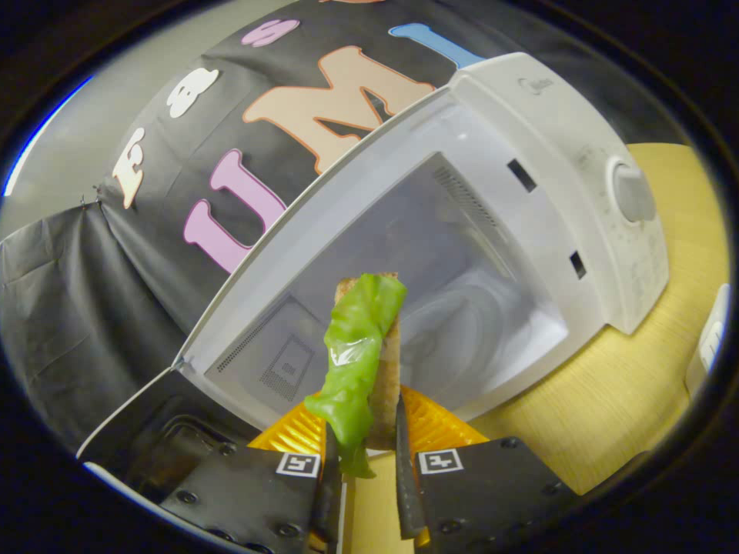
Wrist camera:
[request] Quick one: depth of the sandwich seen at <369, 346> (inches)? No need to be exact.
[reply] Approximately 4 inches
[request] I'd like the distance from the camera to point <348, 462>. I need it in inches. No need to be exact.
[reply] Approximately 3 inches
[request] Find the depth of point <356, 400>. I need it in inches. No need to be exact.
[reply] Approximately 4 inches
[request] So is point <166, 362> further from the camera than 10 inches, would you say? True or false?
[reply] True
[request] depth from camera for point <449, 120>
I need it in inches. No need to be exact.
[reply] Approximately 4 inches
